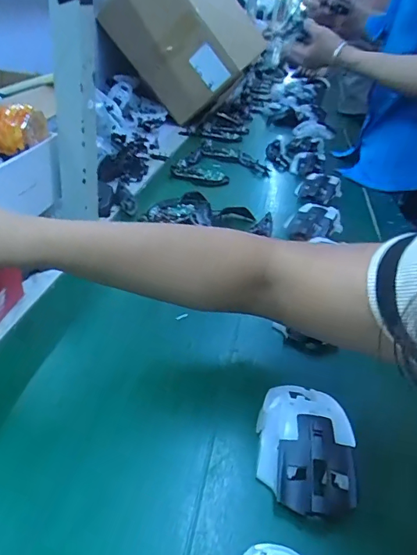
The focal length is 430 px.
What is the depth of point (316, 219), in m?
0.624
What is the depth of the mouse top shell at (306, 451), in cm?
32.3
